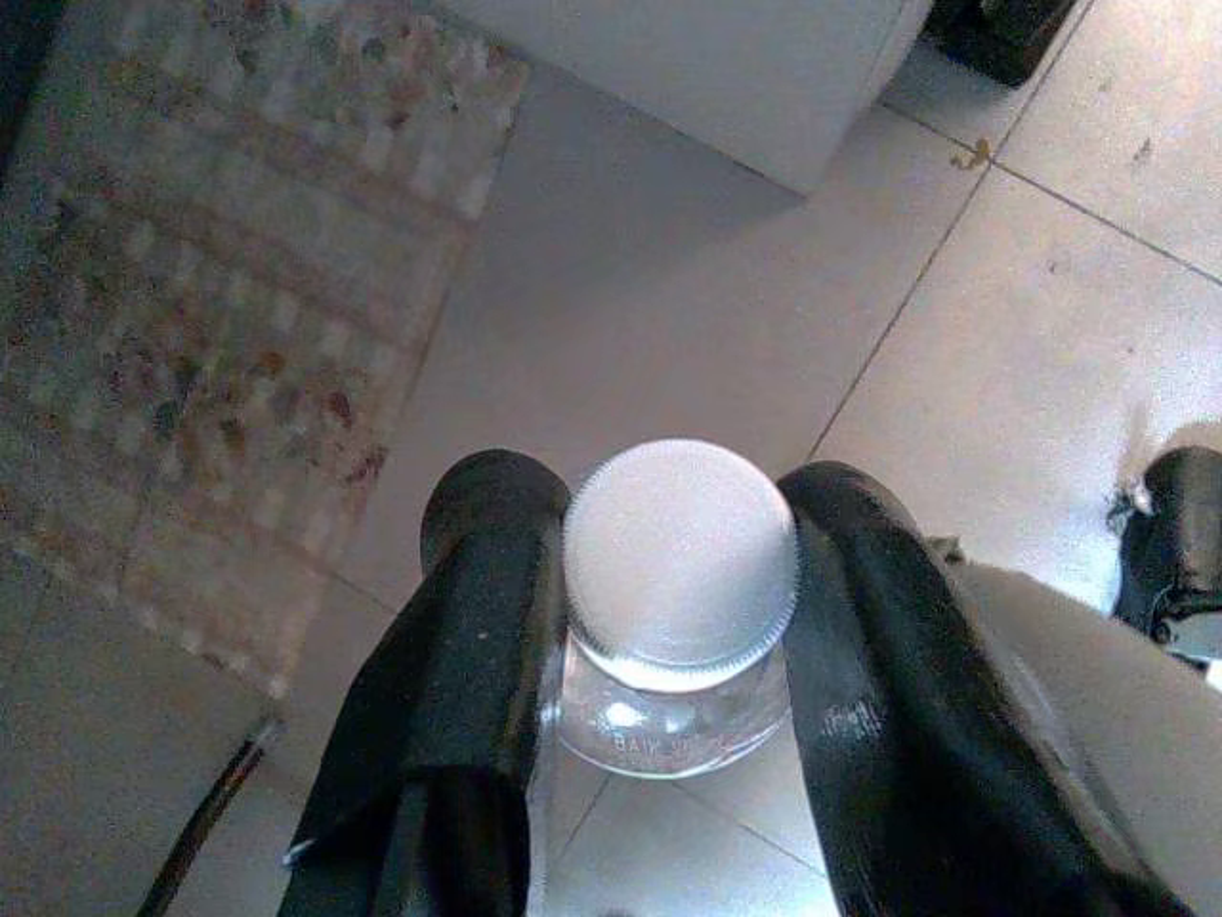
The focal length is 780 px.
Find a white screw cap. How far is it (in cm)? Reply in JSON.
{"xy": [678, 562], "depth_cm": 8.8}
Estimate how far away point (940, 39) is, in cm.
59.5
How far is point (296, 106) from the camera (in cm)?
71.2
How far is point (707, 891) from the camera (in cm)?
73.7
